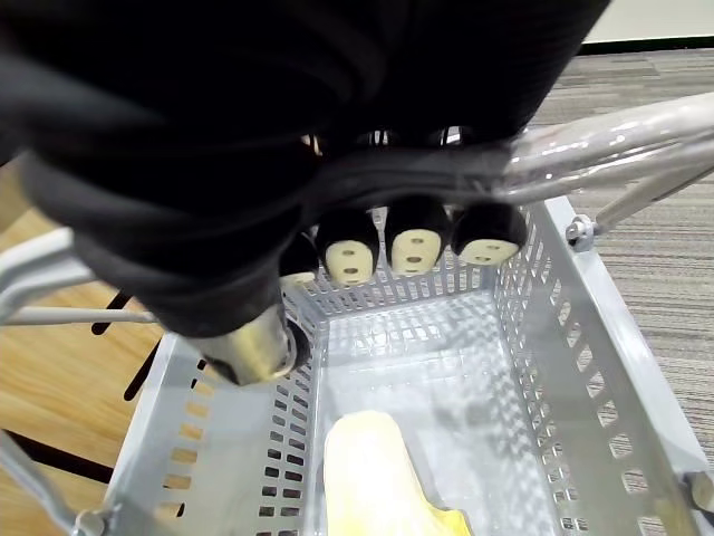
What distance is the surface at column 632, row 491 from the camera at? No need to be exact. Reply in plain English. Answer: That's 14cm.
From where the camera is, is the surface at column 478, row 325 the more distant one compared to the surface at column 59, row 172? Reply YES or NO. Answer: YES
Is the surface at column 599, row 392 or is the surface at column 301, row 309 the farther one from the camera? Reply in plain English. Answer: I'd go with the surface at column 301, row 309.
What distance separates the surface at column 394, row 408 from the camera? No need to be exact. Reply in plain English. Answer: 34cm from the camera.
How far from the camera would you say the surface at column 315, row 418 is? No need to be exact. Reply in plain English. Answer: Depth: 36cm.
From the surface at column 301, row 309, how far is the surface at column 315, row 418? No need to be exact. Reply in plain English. Answer: Approximately 12cm.
